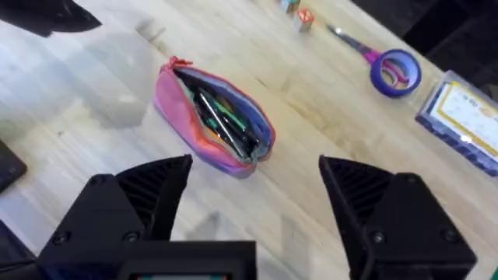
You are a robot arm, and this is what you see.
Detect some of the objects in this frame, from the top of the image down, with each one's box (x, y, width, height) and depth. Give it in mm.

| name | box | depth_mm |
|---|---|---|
| orange wooden cube | [293, 9, 21, 23] | 581 |
| pink scissors | [327, 25, 82, 62] | 596 |
| blue tape roll | [370, 49, 52, 49] | 589 |
| pink pencil case | [154, 57, 121, 117] | 441 |
| clear plastic box | [416, 71, 82, 106] | 553 |
| black electronic device | [0, 141, 27, 52] | 427 |

